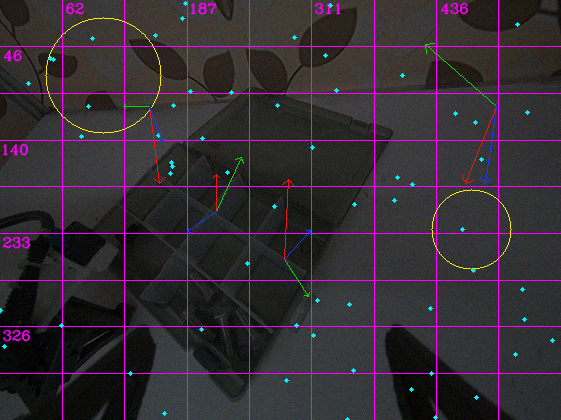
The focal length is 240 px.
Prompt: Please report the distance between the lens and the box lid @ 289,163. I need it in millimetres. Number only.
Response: 395

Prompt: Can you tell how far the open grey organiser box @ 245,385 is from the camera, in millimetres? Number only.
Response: 221

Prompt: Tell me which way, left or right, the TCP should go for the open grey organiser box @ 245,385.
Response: left

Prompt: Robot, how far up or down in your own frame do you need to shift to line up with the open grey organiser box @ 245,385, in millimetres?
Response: down by 155

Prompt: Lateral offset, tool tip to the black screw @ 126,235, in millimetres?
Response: left by 223

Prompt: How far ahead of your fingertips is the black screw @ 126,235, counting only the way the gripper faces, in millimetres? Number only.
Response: 250

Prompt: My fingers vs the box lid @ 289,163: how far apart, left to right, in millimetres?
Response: right by 36

